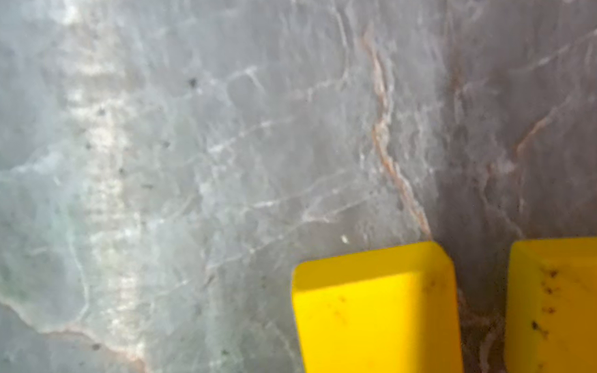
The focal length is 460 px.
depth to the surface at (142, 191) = 95 millimeters.
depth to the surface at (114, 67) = 92 millimeters.
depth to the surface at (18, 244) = 97 millimeters.
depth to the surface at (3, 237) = 97 millimeters.
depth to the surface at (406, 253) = 90 millimeters.
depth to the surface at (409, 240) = 94 millimeters.
